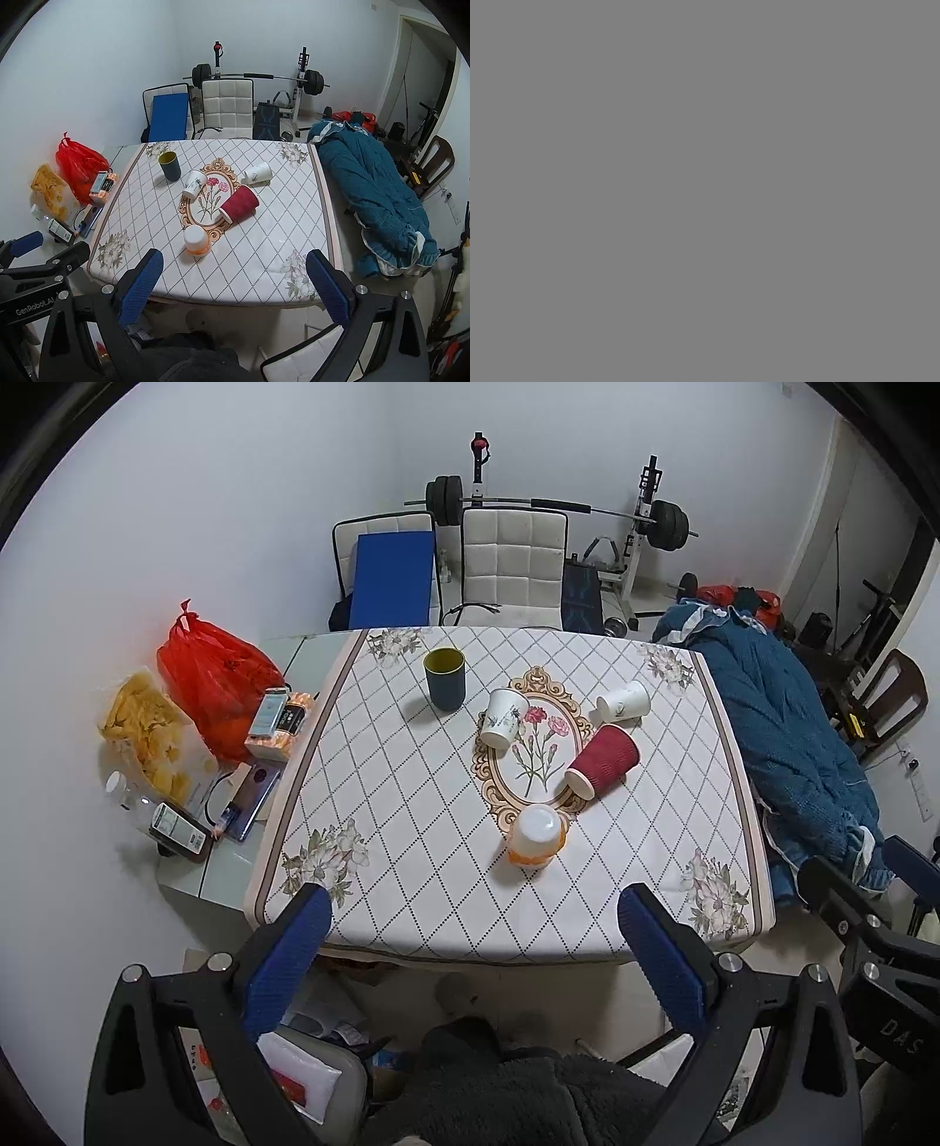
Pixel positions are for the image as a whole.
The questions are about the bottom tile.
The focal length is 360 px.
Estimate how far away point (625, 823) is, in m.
0.527
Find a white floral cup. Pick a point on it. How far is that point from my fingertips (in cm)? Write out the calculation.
Where the fingertips would meet: pixel (471, 872), depth ≈ 13.1 cm
White floral cup: pixel (502, 717), depth ≈ 56.8 cm
Ahead = object depth - fingertip depth = 56.8 - 13.1 = 43.7 cm
Right of the fingertips ≈ 5.0 cm
Down from the fingertips ≈ -13.2 cm
Total distance = sqrt(ahead^2 + right^2 + down^2) = sqrt(43.7^2 + 5.0^2 + (-13.2)^2) = 45.9 cm
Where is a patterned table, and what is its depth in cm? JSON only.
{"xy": [411, 829], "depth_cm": 53.6}
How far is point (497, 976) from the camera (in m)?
0.995
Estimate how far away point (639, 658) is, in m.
0.723
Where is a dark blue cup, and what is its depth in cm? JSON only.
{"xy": [446, 678], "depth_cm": 57.6}
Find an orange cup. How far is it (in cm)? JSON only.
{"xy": [537, 833], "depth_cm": 43.4}
